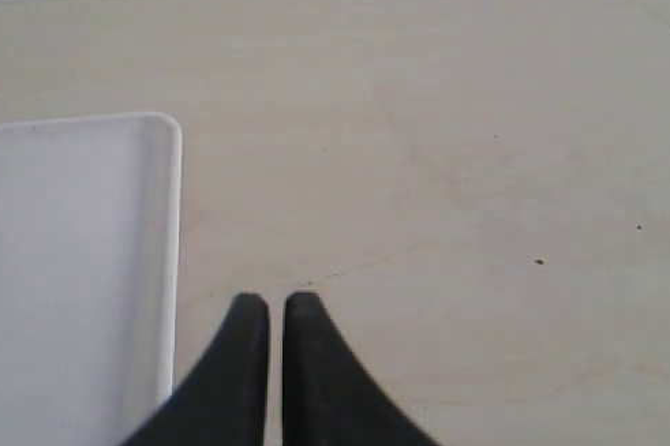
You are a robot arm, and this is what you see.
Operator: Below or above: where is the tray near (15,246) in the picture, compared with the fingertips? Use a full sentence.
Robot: The tray near (15,246) appears above the fingertips in the picture.
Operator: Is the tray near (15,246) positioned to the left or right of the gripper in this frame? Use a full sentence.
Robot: To line up with the tray near (15,246), the gripper must shift left.
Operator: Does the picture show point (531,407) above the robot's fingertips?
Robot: No.
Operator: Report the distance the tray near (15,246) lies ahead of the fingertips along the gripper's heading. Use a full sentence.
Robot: Looking down the gripper's axis, the fingertips are behind the tray near (15,246) by 23.3 centimeters.
